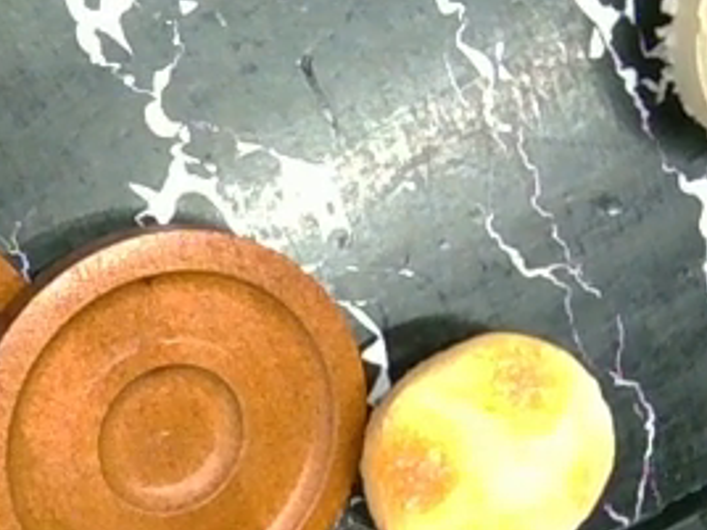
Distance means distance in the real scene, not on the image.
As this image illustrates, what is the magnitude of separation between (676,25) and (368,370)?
115 millimetres

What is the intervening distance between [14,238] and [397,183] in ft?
0.338

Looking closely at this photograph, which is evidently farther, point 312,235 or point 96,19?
point 312,235

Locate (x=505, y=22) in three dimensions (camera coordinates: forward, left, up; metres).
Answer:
(0.323, -0.037, 0.062)

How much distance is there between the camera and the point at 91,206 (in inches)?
11.46

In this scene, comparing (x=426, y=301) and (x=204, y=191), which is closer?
(x=204, y=191)

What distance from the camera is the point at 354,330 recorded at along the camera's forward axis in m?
0.323

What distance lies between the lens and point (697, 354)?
36.3cm

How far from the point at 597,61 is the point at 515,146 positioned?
3.0 cm

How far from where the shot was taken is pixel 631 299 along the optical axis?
1.154ft

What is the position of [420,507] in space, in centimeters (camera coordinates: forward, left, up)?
(30.3, -1.7, -6.3)

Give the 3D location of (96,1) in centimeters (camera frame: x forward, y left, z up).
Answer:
(28.4, 6.3, 6.5)

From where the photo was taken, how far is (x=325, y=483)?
313mm

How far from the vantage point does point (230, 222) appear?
0.305 meters

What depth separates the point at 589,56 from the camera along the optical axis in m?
0.334

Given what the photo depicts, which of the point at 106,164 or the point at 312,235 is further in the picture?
the point at 312,235

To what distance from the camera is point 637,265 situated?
35.1 cm

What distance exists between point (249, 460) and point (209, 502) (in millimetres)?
15

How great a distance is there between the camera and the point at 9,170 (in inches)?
11.09

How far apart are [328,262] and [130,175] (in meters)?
0.059
